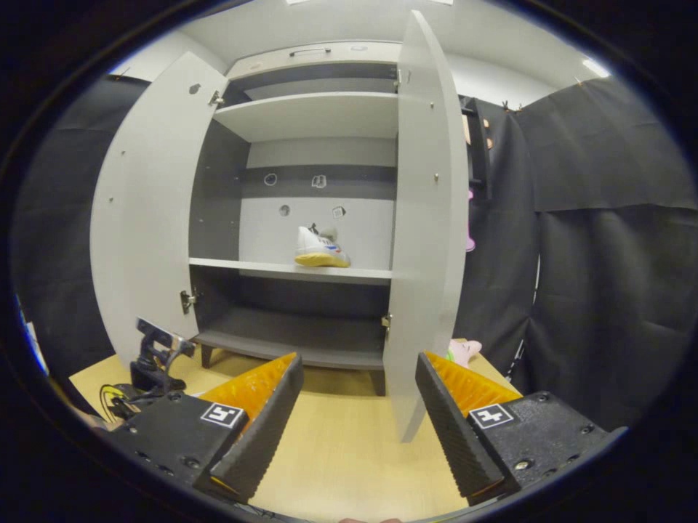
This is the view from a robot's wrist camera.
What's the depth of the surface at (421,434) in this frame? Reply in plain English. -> The estimated depth of the surface at (421,434) from the camera is 31.6cm.
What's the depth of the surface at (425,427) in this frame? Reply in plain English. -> The estimated depth of the surface at (425,427) from the camera is 33.4cm.
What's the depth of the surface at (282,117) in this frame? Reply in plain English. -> The estimated depth of the surface at (282,117) from the camera is 51.5cm.
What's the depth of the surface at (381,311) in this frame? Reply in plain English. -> The estimated depth of the surface at (381,311) from the camera is 68.9cm.
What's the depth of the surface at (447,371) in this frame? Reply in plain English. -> The estimated depth of the surface at (447,371) from the camera is 11.2cm.
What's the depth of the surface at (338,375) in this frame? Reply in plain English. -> The estimated depth of the surface at (338,375) from the camera is 54.0cm.
